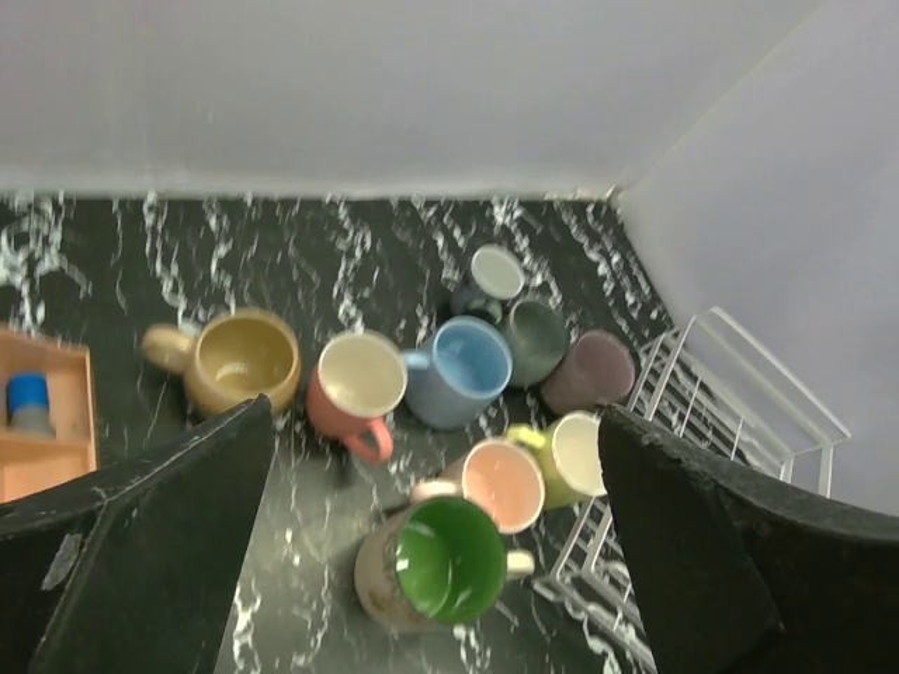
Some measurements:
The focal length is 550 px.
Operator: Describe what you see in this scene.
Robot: A group of mugs and cups in various colours stands on a dark marbled surface with pale walls behind and to the right. A white wire rack is on the right, and part of an orange tray holding a small blue-topped item shows on the left. Two dark gripper fingers reach in from the lower corners.
Operator: The green cup at <443, 562> within 0.29 m of the fingers' ends? Write 1 for yes and 0 for no.
Robot: 0
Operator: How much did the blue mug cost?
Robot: The photo doesn't show what the blue mug cost, so I can't tell.
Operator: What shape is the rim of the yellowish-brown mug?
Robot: Round, like a circle.
